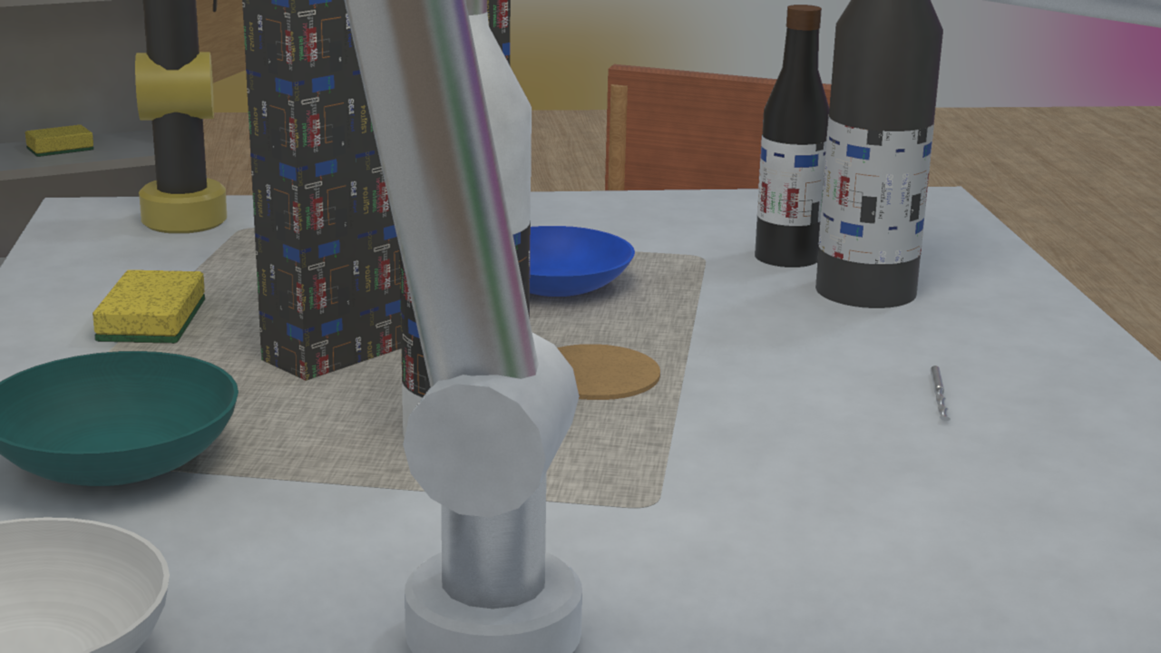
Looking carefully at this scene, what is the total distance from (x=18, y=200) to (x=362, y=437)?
2.160 metres

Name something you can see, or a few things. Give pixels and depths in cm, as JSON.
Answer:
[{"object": "sponge", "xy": [150, 307], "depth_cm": 130.8}]

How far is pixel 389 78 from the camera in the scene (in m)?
0.785

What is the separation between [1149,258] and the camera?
450.6cm

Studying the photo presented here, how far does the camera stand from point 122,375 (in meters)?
1.170

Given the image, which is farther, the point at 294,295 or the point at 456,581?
the point at 294,295

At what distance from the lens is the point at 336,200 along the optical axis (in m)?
1.216

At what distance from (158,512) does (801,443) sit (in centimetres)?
43.8

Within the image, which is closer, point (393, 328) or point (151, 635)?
point (151, 635)

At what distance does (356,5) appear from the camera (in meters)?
0.781

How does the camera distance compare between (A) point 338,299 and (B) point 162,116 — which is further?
(B) point 162,116

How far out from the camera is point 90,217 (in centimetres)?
160.5

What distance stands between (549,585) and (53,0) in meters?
2.223

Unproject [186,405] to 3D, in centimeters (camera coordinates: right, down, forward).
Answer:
(-27.5, 5.5, 115.4)

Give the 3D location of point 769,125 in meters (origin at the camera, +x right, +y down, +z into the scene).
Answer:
(0.168, -0.179, 1.476)

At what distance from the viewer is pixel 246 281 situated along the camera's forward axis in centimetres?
144.3

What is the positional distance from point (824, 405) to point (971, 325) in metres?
0.226

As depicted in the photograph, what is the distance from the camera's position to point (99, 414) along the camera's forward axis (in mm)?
1155
